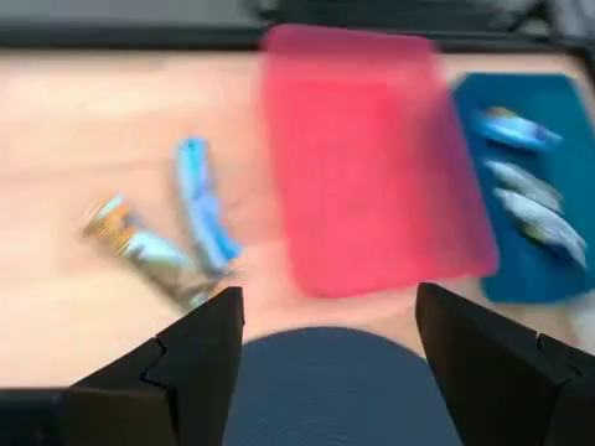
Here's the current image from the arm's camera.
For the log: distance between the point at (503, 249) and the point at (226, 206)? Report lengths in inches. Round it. About 12 inches, straight-line.
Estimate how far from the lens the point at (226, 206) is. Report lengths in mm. Estimated at 365 millimetres.
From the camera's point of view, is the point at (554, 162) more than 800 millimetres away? Nope
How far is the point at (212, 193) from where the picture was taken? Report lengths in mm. 348 millimetres, roughly.
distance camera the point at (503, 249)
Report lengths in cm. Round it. I'd say 44 centimetres.
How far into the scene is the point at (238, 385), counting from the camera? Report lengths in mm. I'd estimate 325 millimetres.
